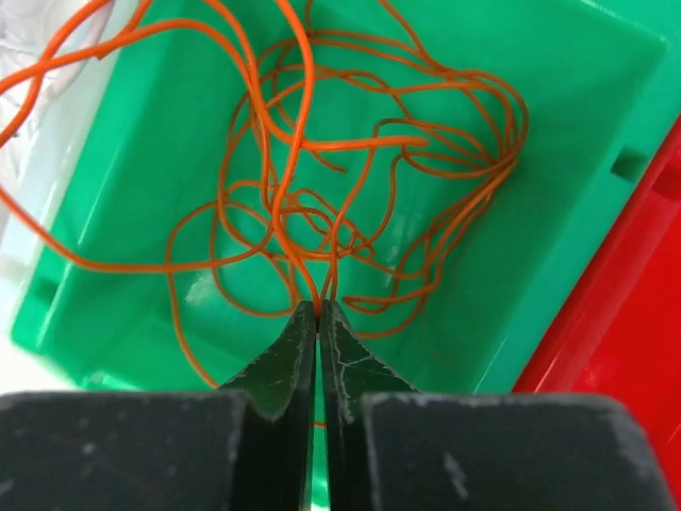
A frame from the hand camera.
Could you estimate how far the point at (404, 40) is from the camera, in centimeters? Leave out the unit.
15.9
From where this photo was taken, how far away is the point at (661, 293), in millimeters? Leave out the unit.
189
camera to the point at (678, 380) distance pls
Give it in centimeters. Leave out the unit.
19.5
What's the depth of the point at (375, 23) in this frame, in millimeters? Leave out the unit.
156
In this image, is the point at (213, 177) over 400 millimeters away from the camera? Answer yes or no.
No.
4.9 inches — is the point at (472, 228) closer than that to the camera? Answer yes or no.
No.
